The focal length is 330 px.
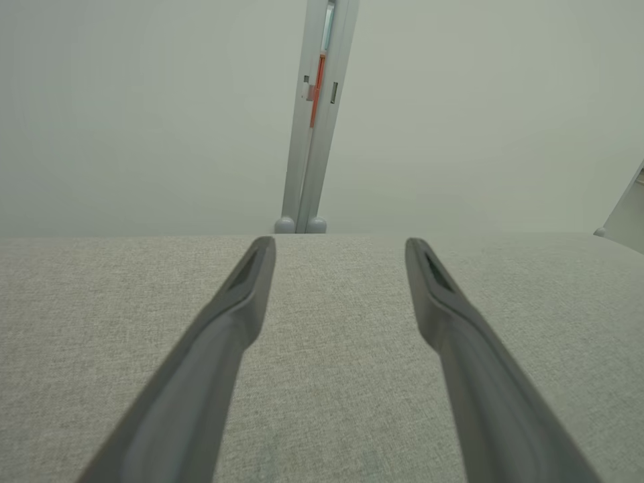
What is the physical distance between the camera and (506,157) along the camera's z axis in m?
0.740

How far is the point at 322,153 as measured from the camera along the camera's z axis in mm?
611

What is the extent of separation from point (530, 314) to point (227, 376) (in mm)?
293

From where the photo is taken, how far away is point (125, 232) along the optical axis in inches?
22.71

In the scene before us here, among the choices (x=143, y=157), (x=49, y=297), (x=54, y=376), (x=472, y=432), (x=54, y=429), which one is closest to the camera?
(x=472, y=432)

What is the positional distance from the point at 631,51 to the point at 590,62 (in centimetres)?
12.9

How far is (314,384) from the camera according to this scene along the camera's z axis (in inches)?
7.37

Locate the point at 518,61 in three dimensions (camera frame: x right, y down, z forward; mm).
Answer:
(391, -358, 619)

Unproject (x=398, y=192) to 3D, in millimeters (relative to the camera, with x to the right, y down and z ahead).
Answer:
(165, -107, 702)

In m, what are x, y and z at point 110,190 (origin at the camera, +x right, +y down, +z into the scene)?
(-0.347, -0.084, 0.538)

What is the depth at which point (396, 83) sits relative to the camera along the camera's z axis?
1.892 feet

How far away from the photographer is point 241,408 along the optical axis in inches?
6.64

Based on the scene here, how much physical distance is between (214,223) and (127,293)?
40.6 cm

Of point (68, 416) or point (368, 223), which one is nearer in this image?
point (68, 416)

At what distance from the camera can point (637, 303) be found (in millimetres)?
337

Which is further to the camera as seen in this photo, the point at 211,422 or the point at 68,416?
the point at 68,416

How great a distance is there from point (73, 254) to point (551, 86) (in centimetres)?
87.6

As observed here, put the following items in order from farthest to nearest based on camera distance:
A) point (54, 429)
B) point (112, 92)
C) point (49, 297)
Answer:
point (112, 92) > point (49, 297) > point (54, 429)

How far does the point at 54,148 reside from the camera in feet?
1.586

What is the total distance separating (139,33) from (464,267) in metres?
0.520

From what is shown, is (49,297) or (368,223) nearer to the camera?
(49,297)

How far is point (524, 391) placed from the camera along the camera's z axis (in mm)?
59

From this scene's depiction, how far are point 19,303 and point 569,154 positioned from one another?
1041mm
